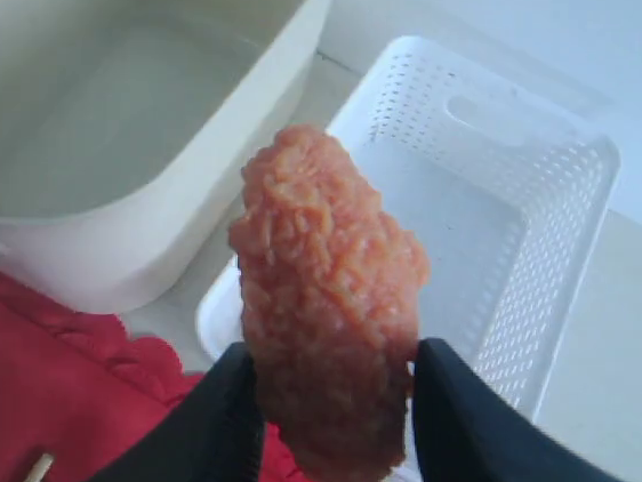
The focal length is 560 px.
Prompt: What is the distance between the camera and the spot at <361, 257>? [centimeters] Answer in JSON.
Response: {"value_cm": 11.3}

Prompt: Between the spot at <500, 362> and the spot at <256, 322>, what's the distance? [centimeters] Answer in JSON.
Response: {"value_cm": 21.8}

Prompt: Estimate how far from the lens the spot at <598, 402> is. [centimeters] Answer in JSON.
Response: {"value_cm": 33.4}

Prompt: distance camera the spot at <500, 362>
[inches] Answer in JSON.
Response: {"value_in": 11.7}

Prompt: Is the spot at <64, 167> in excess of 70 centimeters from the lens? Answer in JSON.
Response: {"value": false}

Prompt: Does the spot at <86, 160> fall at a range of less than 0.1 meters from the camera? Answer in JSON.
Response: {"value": false}

